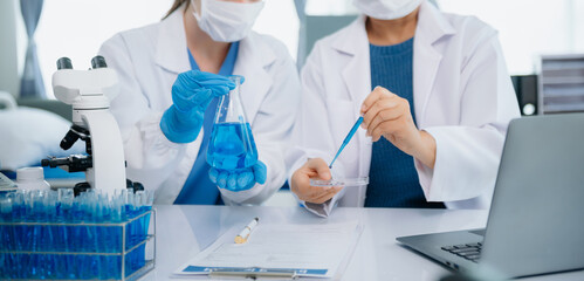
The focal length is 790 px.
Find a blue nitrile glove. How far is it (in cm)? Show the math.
Position in the image: (191, 103)
Endpoints: (169, 139), (212, 74)
Apparent size = √((212 − 169)² + (139 − 74)²) = 78 px
True size ≈ 13.0 cm
Depth = focal length × true size / apparent size = 790 × 13.0 / 78 = 131.7 cm
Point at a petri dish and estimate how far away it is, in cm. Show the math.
Position in the image: (341, 182)
Endpoints: (310, 183), (368, 180)
Apparent size = √((368 − 310)² + (183 − 180)²) = 58 px
True size ≈ 9.7 cm
Depth = focal length × true size / apparent size = 790 × 9.7 / 58 = 132.1 cm
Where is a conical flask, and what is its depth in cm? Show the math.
Position in the image: (232, 134)
Endpoints: (232, 76), (232, 170)
Apparent size = 170 − 76 = 94 px
True size ≈ 15.3 cm
Depth = focal length × true size / apparent size = 790 × 15.3 / 94 = 128.6 cm
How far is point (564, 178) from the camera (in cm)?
98.8
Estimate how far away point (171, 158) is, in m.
1.50
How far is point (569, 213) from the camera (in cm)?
100.0
